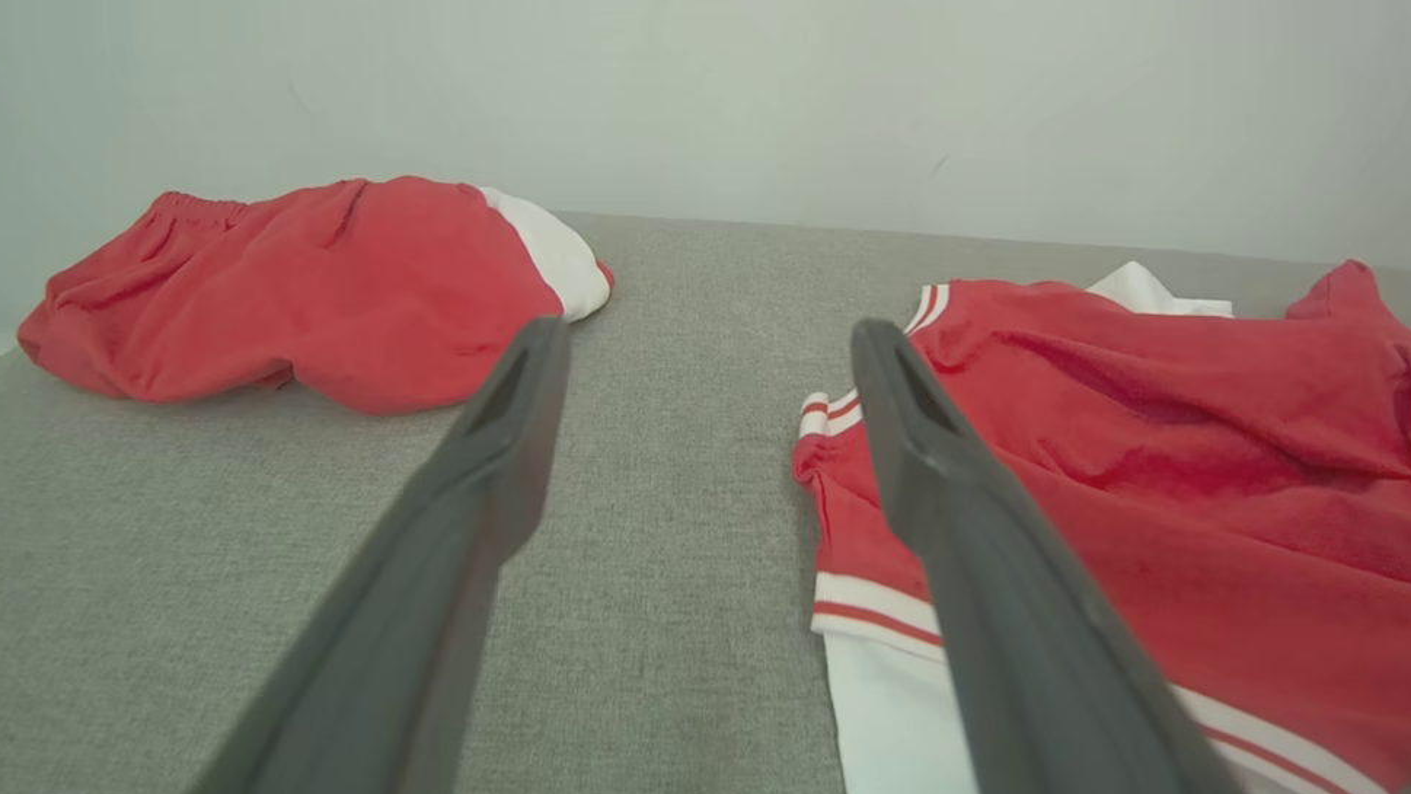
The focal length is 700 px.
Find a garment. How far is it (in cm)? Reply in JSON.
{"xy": [356, 286], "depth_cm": 31.7}
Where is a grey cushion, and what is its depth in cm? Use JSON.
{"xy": [32, 596], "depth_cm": 21.4}
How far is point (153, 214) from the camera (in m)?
0.367
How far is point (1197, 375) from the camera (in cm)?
27.5
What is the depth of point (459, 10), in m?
0.602
